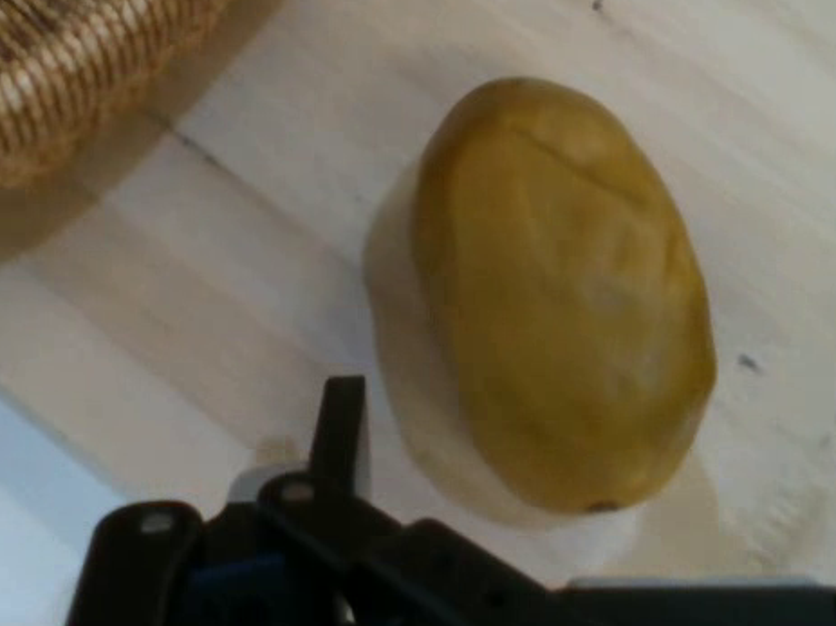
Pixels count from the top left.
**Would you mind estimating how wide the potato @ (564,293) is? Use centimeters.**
5.3 cm.

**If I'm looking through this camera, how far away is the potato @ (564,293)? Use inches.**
7.9 in.

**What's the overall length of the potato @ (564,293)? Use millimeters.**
88 mm.

